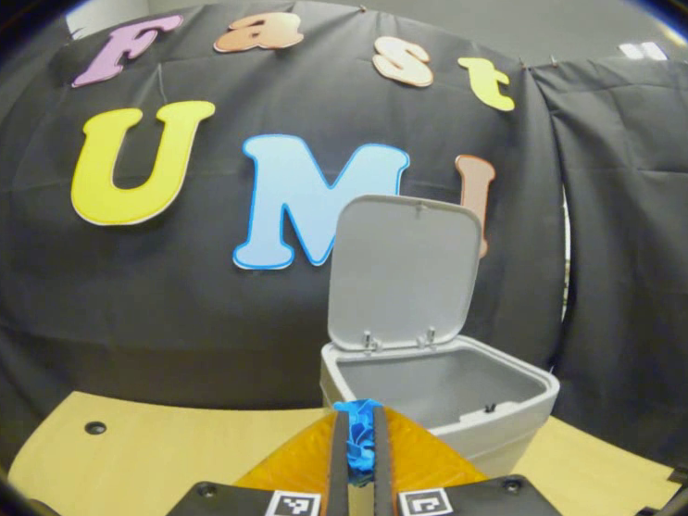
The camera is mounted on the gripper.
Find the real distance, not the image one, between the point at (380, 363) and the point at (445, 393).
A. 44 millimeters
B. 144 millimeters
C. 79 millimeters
B
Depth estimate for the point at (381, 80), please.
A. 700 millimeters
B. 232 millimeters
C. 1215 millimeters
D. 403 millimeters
A
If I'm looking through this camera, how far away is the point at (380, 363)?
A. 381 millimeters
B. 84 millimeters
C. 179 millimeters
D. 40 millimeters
A
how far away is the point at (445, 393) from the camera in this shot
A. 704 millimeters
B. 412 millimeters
B
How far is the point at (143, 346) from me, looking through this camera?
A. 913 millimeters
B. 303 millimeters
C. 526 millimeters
C
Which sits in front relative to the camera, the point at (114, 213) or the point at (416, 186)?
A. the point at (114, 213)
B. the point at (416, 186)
A
